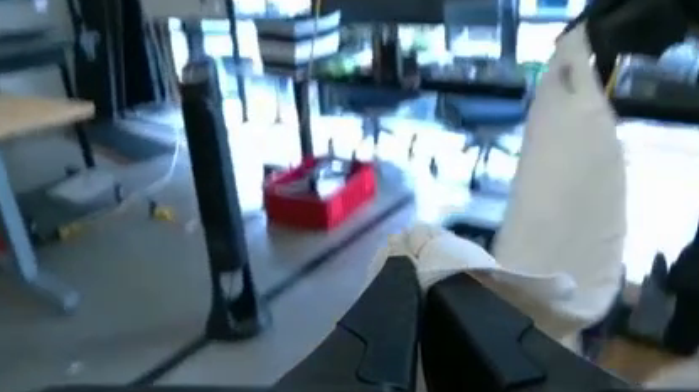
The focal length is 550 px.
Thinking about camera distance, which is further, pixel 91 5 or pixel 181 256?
pixel 91 5

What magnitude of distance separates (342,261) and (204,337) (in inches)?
31.60

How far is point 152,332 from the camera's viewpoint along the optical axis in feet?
7.356

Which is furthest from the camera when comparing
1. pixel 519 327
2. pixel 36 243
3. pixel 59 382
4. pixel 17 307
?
pixel 36 243

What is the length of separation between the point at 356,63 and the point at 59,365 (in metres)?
1.758

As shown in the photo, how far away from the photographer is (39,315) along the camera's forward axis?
240.1 cm

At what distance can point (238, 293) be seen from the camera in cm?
223.3

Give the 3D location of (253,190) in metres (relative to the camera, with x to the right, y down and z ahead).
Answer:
(-0.629, -0.033, 3.604)

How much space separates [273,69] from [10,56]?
154.9 centimetres

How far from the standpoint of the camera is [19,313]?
2410mm

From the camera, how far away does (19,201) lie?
11.093 feet

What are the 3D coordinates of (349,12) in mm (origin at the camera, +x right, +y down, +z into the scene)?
(0, -1086, 3218)

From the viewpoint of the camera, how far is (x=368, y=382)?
0.197 ft

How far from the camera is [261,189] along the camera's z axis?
3.321 metres

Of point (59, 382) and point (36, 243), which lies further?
point (36, 243)

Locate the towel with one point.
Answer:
[563, 204]

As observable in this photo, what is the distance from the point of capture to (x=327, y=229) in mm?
3086

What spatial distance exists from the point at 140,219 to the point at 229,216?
56.69 inches
